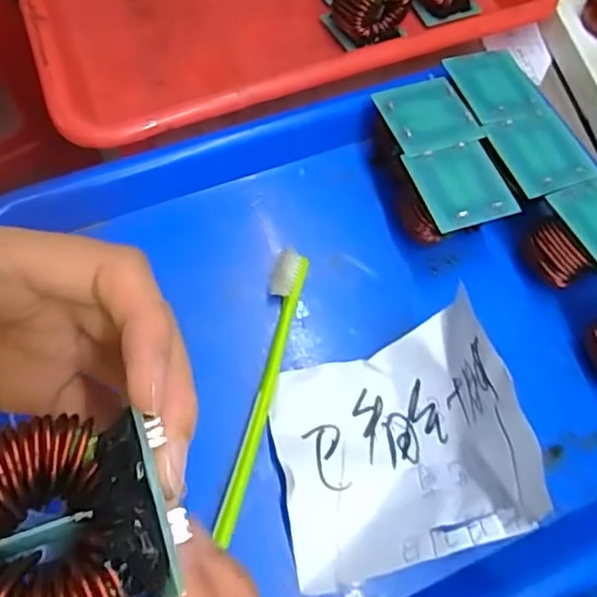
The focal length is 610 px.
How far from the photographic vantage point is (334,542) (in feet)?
0.948

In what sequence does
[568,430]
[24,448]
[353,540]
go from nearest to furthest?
[24,448], [353,540], [568,430]

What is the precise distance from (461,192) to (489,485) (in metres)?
0.131

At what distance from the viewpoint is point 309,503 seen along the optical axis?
290 millimetres

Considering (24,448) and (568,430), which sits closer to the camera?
(24,448)

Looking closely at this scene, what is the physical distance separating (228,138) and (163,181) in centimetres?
4.4

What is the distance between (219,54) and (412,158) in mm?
159

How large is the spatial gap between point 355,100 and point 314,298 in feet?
0.391

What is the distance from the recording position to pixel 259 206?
346 mm

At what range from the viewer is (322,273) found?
340 millimetres

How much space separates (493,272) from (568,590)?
5.68 inches

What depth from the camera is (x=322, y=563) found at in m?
0.287

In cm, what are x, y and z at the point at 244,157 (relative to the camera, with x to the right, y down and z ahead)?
(-3.3, -8.4, 34.1)

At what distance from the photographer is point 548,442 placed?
0.325 metres

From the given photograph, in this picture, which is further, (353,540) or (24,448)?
(353,540)

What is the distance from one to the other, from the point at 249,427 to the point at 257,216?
0.369 ft

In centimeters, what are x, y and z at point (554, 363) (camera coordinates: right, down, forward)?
(12.8, 2.6, 34.2)

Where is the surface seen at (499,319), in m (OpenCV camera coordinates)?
(0.104, 0.005, 0.346)

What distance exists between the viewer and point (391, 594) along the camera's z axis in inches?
11.54

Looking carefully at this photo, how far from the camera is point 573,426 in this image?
0.328 meters

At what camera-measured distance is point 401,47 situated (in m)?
0.356

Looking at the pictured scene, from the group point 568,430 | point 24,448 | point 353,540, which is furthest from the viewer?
point 568,430
